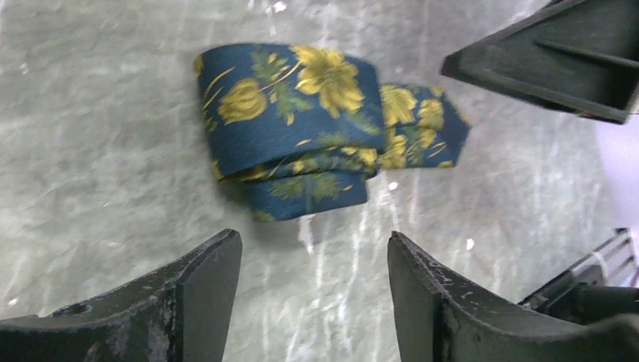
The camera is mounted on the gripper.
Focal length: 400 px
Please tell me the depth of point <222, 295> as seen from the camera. 0.12 metres
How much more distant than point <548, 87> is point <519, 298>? 0.19 metres
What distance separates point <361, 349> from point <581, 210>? 0.44 metres
